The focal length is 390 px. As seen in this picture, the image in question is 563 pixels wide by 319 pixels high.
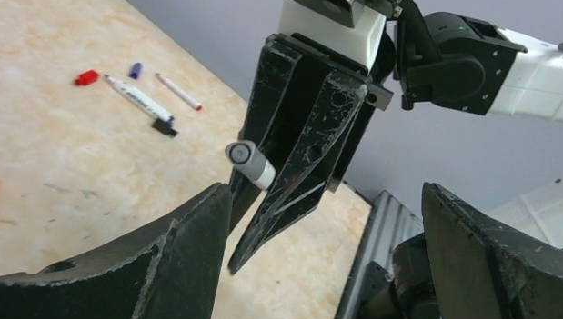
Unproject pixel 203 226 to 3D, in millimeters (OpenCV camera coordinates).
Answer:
(-23, 20, 121)

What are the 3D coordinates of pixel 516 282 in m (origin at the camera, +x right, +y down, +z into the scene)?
(0.045, 0.024, 0.072)

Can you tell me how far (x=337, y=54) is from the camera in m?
0.217

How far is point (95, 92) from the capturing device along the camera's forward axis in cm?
54.1

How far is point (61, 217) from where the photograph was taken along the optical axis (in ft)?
1.325

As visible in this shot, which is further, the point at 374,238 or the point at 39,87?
the point at 374,238

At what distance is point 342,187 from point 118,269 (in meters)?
0.655

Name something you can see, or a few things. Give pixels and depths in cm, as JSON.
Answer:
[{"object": "bench", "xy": [43, 142], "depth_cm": 44.9}]

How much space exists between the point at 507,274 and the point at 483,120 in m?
0.670

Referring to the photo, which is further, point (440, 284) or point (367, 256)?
point (367, 256)

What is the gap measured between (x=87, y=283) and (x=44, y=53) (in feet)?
1.862

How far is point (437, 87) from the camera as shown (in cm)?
26.9

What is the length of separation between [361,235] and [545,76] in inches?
17.16

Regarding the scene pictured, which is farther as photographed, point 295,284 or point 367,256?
point 367,256

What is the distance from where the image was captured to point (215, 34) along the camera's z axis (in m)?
0.789

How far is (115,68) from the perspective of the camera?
59.4 centimetres

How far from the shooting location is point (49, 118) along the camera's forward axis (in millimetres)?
473

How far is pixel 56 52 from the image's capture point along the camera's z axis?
0.551 meters
